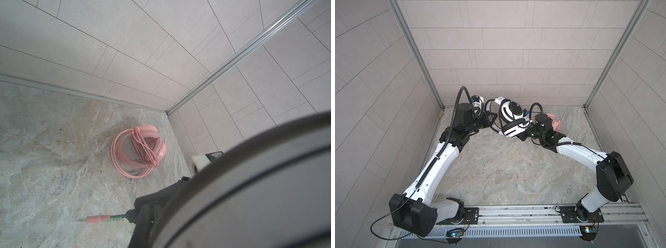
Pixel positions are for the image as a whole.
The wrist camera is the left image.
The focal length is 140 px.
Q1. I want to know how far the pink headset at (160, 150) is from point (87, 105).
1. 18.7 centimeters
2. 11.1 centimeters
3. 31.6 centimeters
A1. 3

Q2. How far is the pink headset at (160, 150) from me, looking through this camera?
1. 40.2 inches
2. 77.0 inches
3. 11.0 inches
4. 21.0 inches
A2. 4

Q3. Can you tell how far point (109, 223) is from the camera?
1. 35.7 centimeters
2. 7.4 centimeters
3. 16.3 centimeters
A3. 1

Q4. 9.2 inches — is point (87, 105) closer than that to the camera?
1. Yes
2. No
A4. 2

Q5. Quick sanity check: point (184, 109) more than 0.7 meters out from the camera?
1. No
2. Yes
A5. 2

